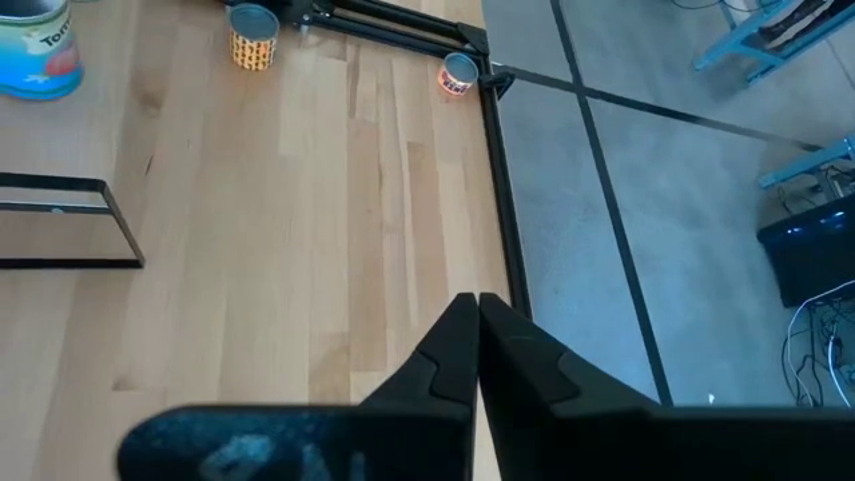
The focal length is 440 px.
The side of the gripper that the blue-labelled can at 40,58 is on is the left.
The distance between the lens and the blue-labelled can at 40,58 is 316 mm.
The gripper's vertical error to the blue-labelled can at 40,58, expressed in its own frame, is 67 mm up.
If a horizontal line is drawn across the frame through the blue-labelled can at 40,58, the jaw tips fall below it.
